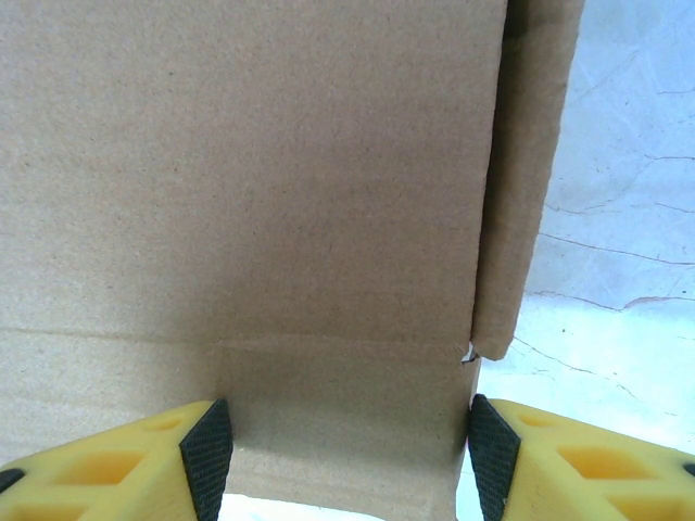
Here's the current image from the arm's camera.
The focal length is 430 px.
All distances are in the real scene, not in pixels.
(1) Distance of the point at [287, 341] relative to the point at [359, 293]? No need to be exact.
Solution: roughly 18 mm
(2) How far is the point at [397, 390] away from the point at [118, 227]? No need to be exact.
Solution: roughly 64 mm
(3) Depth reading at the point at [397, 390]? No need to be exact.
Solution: roughly 86 mm
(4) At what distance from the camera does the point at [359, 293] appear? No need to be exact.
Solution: roughly 80 mm
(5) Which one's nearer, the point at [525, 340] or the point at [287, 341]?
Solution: the point at [287, 341]
